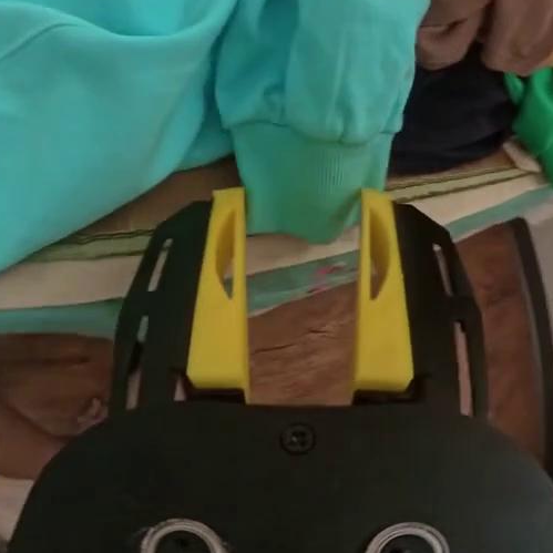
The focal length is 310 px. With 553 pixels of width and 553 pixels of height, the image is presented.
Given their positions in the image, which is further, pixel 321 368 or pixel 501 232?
pixel 501 232

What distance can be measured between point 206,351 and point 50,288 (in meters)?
0.128

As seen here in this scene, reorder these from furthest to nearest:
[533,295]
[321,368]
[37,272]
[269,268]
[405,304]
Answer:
[533,295] > [321,368] > [269,268] > [37,272] > [405,304]

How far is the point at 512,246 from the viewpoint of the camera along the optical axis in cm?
94.8

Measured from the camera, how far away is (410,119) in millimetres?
171

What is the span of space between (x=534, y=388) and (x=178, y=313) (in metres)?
1.441

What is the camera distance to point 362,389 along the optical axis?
6.7 centimetres

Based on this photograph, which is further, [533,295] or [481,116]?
[533,295]

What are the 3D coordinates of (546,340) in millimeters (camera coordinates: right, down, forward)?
(982, 309, 904)

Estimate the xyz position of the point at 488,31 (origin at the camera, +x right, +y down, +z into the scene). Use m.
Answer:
(0.130, -0.138, 0.119)

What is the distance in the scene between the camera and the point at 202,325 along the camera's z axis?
76mm

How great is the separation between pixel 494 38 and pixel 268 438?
21.9 centimetres

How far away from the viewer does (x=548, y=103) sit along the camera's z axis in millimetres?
185

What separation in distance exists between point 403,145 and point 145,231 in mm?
168

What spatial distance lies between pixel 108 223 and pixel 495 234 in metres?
1.158

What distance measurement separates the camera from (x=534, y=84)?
0.182 meters

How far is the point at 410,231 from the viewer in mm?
90

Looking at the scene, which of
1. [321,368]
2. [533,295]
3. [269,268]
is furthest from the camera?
[533,295]

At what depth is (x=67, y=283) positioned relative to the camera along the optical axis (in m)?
0.149

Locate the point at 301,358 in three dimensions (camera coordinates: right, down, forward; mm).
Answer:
(56, 188, 713)

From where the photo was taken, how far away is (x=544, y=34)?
0.100 metres

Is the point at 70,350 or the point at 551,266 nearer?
the point at 70,350

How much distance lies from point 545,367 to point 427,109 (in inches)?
50.84
